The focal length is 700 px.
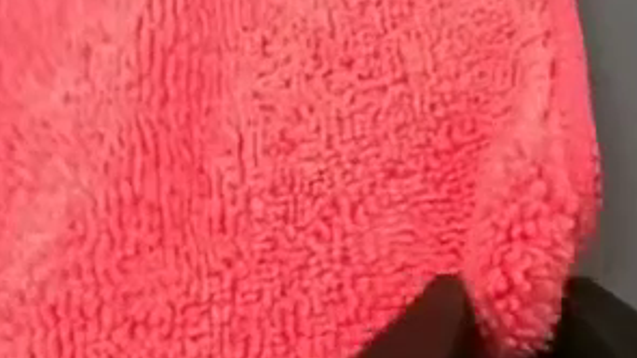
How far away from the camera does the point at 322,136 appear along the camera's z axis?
13.1 centimetres

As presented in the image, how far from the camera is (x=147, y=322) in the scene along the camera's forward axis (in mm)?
126

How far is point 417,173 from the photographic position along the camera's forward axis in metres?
0.123

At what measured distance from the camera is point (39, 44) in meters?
0.162

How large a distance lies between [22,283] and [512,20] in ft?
0.334

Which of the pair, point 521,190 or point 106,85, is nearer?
point 521,190

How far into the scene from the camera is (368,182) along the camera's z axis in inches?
4.91

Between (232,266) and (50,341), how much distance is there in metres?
0.033

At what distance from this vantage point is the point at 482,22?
0.430ft

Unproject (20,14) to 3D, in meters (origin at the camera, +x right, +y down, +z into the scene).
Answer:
(-0.064, -0.036, 0.168)

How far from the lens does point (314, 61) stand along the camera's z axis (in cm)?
13.8

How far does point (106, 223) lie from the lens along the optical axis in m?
0.136

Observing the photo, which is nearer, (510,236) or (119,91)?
(510,236)

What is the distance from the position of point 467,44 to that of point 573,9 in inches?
0.82

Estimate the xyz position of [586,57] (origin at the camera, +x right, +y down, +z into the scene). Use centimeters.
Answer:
(4.9, -2.3, 12.4)

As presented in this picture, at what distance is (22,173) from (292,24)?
6.0 centimetres

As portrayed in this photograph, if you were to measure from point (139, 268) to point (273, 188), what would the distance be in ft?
0.089

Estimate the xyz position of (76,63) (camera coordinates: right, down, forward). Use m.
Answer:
(-0.049, -0.024, 0.156)

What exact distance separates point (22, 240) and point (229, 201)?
41mm

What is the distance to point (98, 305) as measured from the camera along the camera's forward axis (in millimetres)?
130
